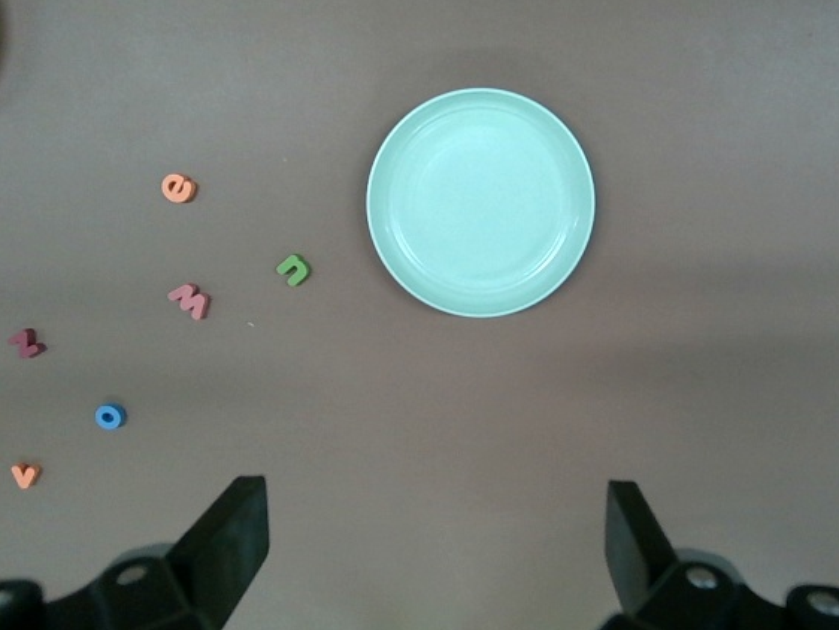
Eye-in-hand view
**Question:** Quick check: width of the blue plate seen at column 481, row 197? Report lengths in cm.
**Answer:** 19.6

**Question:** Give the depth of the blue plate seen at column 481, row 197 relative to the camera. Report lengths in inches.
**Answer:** 20.5

